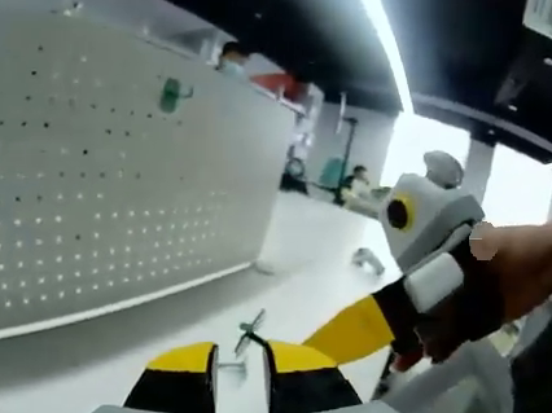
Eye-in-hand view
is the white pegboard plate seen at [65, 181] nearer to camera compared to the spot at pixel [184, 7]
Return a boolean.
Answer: True
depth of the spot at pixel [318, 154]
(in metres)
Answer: I'd estimate 5.127 metres.
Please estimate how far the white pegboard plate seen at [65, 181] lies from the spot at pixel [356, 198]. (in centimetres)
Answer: It comes to 342.3 centimetres.
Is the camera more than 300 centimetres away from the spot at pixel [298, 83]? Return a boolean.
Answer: True
